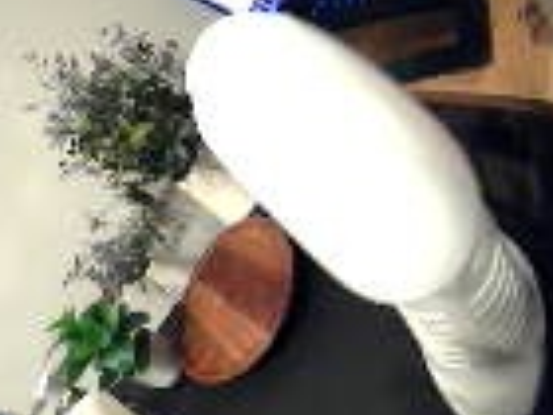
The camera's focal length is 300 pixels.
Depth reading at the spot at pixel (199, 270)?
541 mm

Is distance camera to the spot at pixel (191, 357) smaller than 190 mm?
No

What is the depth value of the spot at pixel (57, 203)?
481 mm

